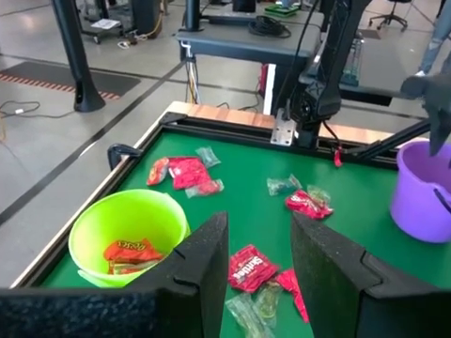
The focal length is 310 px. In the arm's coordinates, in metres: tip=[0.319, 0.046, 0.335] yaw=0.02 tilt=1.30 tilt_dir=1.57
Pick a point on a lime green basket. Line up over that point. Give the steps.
Lime green basket: pixel (139, 214)
Where the gripper would land: below the picture
Gap right in the picture ~ -0.142 m
Gap up in the picture ~ 0.264 m
Picture right, in the arm's axes = (cos(yaw), sin(yaw)) = (cos(0.02), sin(0.02)) = (1.000, 0.020)
Picture up, in the arm's axes = (-sin(yaw), cos(yaw)) = (-0.020, 1.000)
Move = gap right * picture right + gap up * picture up = -0.142 * (1.000, 0.020) + 0.264 * (-0.020, 1.000) = (-0.147, 0.261) m
New position = tip + move = (0.319, 0.046) + (-0.147, 0.261) = (0.172, 0.307) m
Distance to move = sqrt((-0.147)**2 + 0.261**2) = 0.300 m
Lined up already (within 0.02 m)? 0.300 >= 0.02, so no
